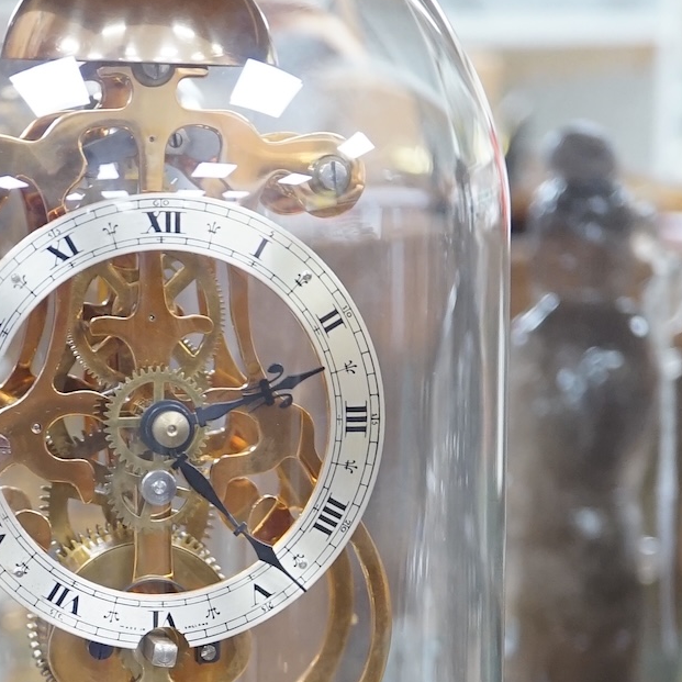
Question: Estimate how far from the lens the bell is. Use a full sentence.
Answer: The bell lies at roughly 67.7 cm from the camera.

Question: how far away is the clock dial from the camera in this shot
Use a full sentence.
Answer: In this image, the depth of the clock dial is roughly 67.2 cm.

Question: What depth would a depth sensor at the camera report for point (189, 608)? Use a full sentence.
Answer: In camera coordinates, point (189, 608) has a depth of 67.5 cm.

